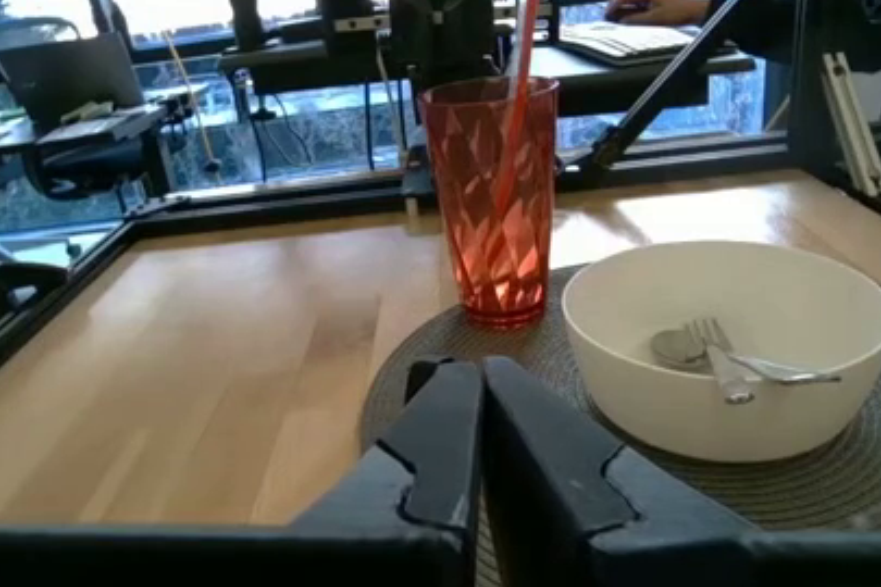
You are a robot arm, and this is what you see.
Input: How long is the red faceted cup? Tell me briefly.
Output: Somewhere around 169 mm.
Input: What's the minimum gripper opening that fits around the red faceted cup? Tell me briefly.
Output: The red faceted cup: about 72 mm.
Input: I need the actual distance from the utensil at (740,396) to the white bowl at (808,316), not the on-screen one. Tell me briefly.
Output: That's roughly 128 mm.
